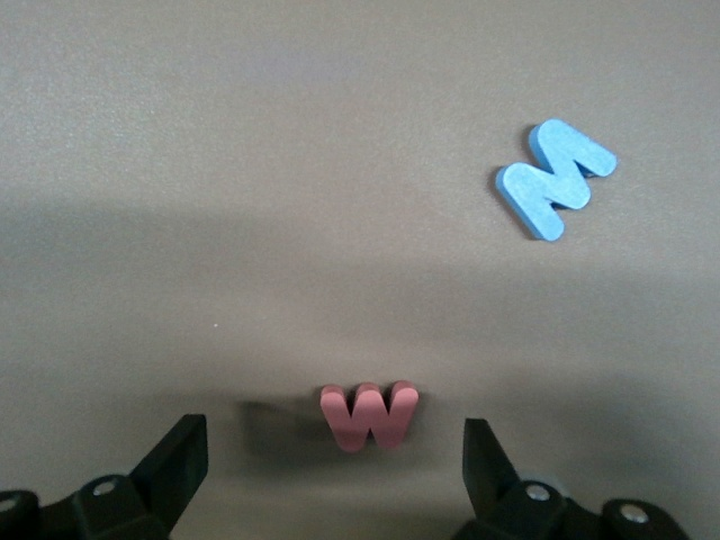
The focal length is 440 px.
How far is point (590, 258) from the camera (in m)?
0.168
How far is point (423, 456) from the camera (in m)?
0.173
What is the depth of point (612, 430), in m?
0.179
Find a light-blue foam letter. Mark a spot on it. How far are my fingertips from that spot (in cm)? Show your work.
Where the fingertips would meet: pixel (336, 439), depth ~ 16.4 cm
Light-blue foam letter: pixel (568, 156), depth ~ 15.4 cm
Ahead = object depth - fingertip depth = 15.4 - 16.4 = -1.0 cm
Right of the fingertips ~ 8.3 cm
Down from the fingertips ~ -10.4 cm
Distance = sqrt(ahead**2 + right**2 + down**2) = sqrt((-1.0)**2 + 8.3**2 + (-10.4)**2) = 13.3 cm
